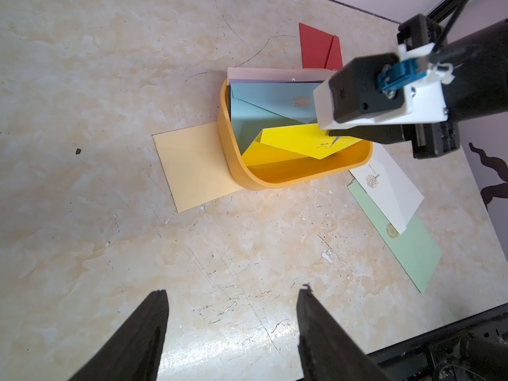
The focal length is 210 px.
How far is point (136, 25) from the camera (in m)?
0.343
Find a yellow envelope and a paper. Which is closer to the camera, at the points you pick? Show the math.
Yellow envelope: pixel (289, 142), depth: about 25.1 cm
Paper: pixel (190, 150), depth: about 31.7 cm
Depths: 25.1 < 31.7
Closer: yellow envelope
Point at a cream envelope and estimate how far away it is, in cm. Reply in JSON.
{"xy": [389, 187], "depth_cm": 42.8}
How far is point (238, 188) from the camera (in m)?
0.325
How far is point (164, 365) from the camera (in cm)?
24.0
